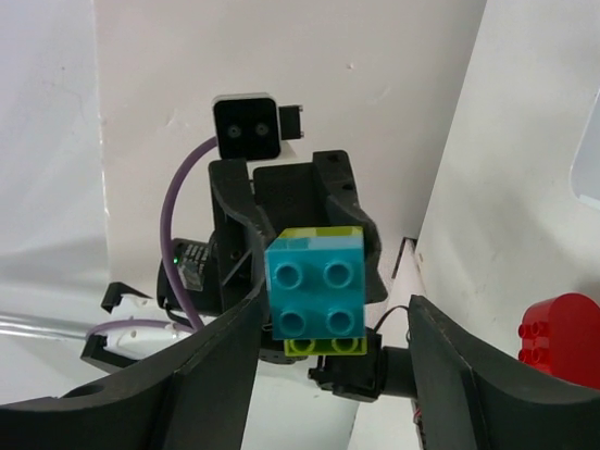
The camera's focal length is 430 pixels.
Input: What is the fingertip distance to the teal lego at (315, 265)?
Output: It measures 3.0cm.
